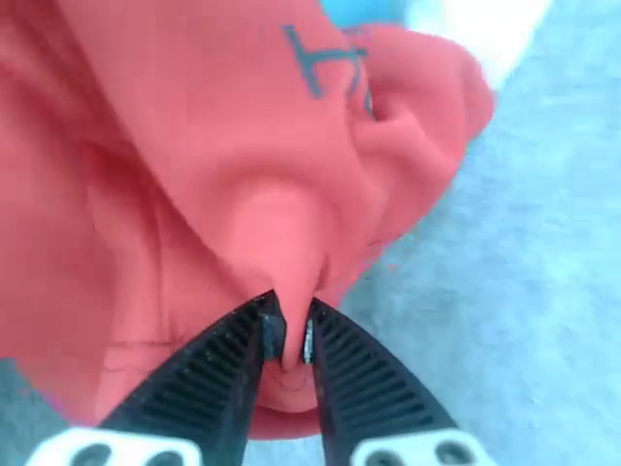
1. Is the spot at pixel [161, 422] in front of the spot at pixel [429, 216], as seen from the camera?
Yep.
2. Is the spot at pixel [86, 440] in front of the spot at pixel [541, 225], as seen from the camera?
Yep.
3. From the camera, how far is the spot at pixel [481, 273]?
213 millimetres.
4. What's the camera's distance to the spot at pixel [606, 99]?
206 millimetres.
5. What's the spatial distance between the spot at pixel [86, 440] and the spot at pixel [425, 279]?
163 millimetres.
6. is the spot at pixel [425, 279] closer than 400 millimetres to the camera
Yep.
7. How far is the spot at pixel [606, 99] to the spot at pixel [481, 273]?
100 millimetres.
